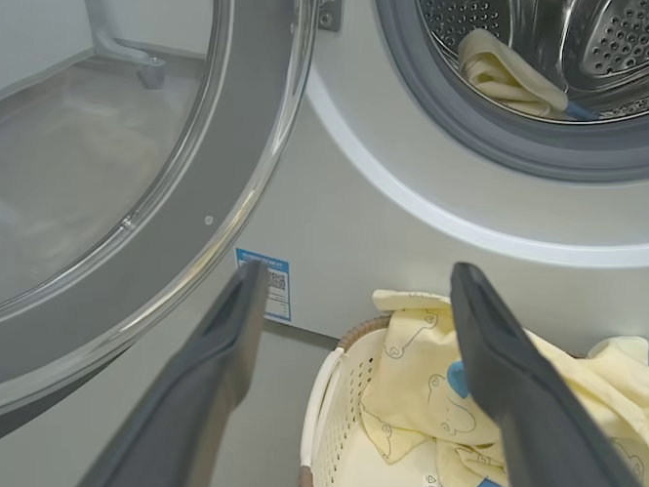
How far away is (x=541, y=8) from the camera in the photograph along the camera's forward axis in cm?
60.4

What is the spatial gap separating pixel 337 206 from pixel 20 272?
274 mm

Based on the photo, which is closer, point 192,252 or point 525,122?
point 192,252

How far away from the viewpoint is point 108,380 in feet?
2.02

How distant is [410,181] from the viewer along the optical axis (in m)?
0.44

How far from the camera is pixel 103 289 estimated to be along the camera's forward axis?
0.26 m

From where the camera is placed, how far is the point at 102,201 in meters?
0.29

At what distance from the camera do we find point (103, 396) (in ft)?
1.95

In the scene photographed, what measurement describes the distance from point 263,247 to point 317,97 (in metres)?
0.20

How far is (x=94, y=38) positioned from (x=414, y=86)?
9.34 inches

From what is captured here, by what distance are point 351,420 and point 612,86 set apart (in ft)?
1.87

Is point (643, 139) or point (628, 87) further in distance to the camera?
point (628, 87)

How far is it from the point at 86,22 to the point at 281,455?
18.22 inches

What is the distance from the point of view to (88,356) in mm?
210

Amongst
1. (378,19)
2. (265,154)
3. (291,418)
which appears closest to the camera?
(265,154)

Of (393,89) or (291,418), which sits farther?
(291,418)

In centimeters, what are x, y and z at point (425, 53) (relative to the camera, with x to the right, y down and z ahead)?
(8.0, -15.0, 35.9)

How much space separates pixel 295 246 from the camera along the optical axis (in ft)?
1.72

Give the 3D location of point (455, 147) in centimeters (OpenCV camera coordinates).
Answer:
(11.4, -8.4, 40.5)

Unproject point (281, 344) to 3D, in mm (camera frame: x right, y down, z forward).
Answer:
(-55, 130, 643)

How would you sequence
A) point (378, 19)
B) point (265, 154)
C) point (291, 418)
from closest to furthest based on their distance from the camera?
1. point (265, 154)
2. point (378, 19)
3. point (291, 418)

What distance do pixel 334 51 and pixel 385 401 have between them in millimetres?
365

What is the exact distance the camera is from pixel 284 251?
53.6cm
